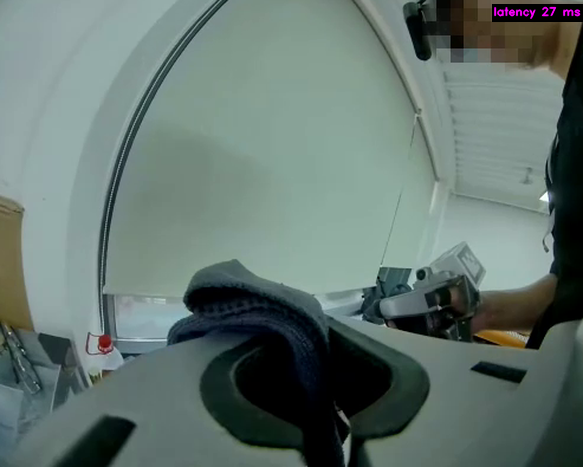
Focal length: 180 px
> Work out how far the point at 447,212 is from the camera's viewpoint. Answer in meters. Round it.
Looking through the camera, the point at 447,212 is about 2.84 meters away.
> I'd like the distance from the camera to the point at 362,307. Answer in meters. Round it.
Looking through the camera, the point at 362,307 is about 1.60 meters away.
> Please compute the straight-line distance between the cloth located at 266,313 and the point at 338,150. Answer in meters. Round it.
A string stretched from the cloth located at 266,313 to the point at 338,150 would measure 0.91 meters.
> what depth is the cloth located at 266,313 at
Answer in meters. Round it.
From the viewpoint of this photo, the cloth located at 266,313 is 0.08 meters away.
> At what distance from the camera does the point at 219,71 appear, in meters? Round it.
The camera is separated from the point at 219,71 by 0.43 meters.
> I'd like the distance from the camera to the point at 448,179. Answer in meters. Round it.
From the viewpoint of this photo, the point at 448,179 is 2.58 meters away.
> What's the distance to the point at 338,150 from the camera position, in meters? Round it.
The estimated depth of the point at 338,150 from the camera is 0.83 meters.
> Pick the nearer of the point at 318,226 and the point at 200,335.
Of the point at 318,226 and the point at 200,335, the camera is closer to the point at 200,335.
